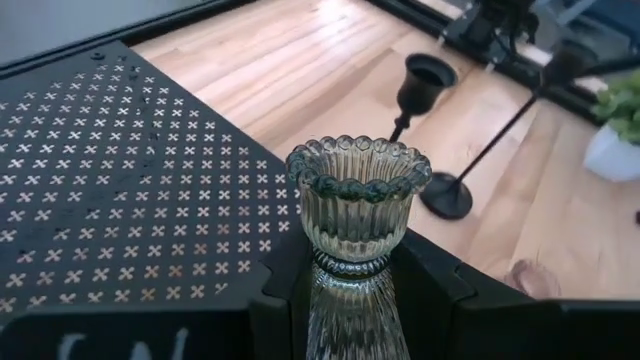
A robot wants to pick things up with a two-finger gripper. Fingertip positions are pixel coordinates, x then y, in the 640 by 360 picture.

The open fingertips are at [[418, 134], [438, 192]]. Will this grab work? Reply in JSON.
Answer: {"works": false, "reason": "misses"}

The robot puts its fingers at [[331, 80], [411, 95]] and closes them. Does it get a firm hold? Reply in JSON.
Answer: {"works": false, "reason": "finger_hits_object"}

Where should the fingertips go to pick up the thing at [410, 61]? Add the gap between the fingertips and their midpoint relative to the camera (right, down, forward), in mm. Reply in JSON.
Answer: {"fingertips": [[374, 90], [450, 126]], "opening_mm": 55, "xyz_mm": [59, -50, 214]}

